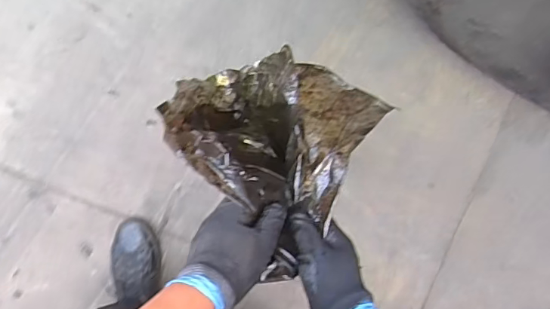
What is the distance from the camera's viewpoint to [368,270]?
1016mm

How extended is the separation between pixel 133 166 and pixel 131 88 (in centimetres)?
15.8

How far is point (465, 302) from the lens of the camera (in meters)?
1.053

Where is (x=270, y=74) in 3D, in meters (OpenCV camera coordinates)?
(-0.006, -0.100, 0.587)

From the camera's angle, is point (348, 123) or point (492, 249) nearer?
point (348, 123)

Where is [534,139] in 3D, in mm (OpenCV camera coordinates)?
(561, -33, 1024)

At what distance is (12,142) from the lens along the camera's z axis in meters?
0.954

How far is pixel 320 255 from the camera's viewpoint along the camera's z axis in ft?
1.489

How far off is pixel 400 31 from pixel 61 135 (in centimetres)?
73.0

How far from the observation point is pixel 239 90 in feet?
2.101

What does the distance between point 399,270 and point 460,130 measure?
13.05 inches

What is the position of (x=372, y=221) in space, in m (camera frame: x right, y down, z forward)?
(0.206, 0.144, 1.007)

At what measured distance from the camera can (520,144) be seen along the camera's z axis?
3.355ft

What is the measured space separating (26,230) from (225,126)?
0.596 meters

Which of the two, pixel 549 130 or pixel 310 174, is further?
pixel 549 130

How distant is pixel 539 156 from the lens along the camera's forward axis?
1029 mm

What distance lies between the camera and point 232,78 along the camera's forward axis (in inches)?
25.33

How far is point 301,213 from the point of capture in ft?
1.662

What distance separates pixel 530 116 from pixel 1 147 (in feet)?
3.621

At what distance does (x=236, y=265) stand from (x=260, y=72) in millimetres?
276

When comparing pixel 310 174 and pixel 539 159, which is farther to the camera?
pixel 539 159

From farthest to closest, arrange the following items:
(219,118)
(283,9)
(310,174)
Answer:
(283,9) → (219,118) → (310,174)

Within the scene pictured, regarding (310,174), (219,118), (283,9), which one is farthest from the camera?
(283,9)
